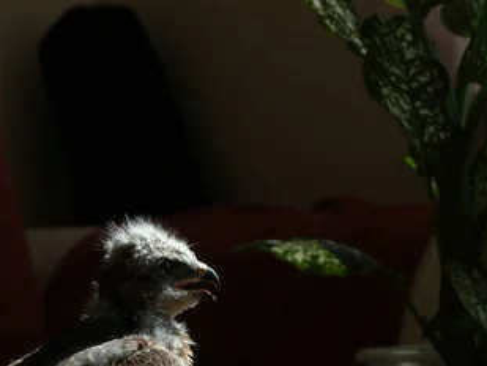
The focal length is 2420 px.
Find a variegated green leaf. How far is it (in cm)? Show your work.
Location: (407, 79)
Edges: (375, 16), (437, 144)
Size in the image = sqrt((437 - 375)**2 + (144 - 16)**2) = 142 px
Physical size ~ 15.0 cm
Distance from the camera = focal length * physical size / size in the image = 2420 * 15.0 / 142 = 255.6 cm
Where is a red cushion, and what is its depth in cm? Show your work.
Location: (282, 298)
Edges: (46, 292), (402, 305)
Size in the image = sqrt((402 - 46)**2 + (305 - 292)**2) = 356 px
Physical size ~ 43.5 cm
Distance from the camera = focal length * physical size / size in the image = 2420 * 43.5 / 356 = 295.7 cm
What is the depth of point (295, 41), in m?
3.54
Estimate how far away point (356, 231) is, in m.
2.97
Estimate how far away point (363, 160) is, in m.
3.40
